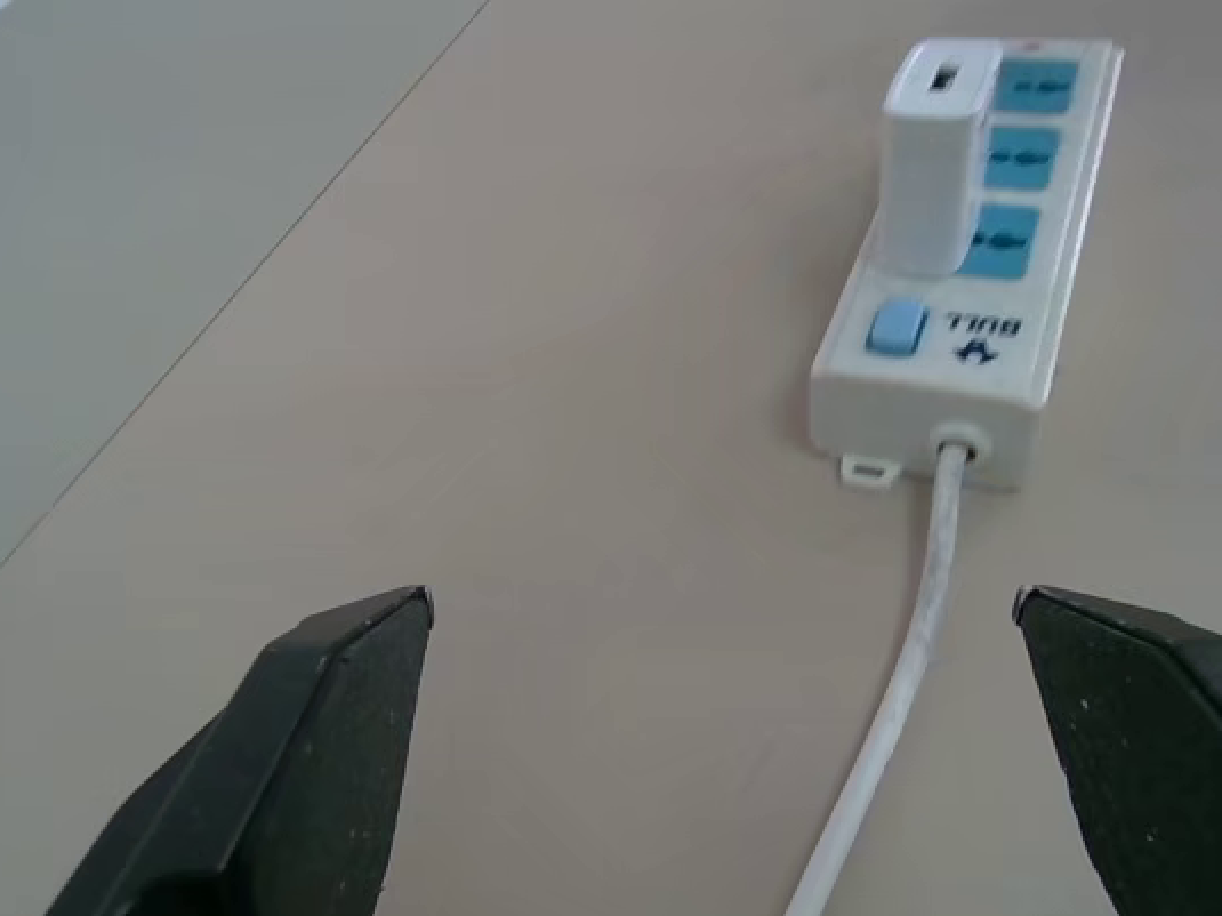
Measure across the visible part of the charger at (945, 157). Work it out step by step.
Real size ≈ 2.6 cm
Opposite edges: (882, 146), (984, 164)
Size in the image = √((984 - 882)² + (164 - 146)²) = 104 px
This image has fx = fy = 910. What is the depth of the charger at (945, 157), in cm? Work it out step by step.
Depth = focal length × real size / size in the image = 910 × 2.6 / 104 = 22.8 cm
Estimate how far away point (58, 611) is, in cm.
28.1
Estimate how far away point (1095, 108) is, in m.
0.261
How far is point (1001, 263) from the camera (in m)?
0.233
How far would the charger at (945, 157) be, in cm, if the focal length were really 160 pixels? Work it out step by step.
Depth = focal length × real size / size in the image = 160 × 2.6 / 104 = 4.0 cm
